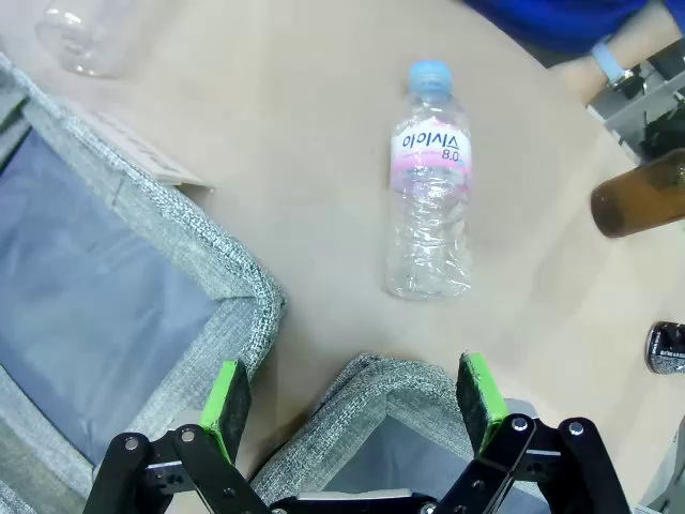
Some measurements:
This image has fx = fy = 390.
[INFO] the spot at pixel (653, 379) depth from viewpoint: 299 millimetres.
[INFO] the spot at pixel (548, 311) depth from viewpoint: 287 millimetres.
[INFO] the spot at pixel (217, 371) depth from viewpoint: 228 millimetres.
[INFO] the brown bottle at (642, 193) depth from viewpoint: 247 millimetres.
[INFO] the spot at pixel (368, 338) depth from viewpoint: 264 millimetres.
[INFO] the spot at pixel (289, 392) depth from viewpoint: 251 millimetres.
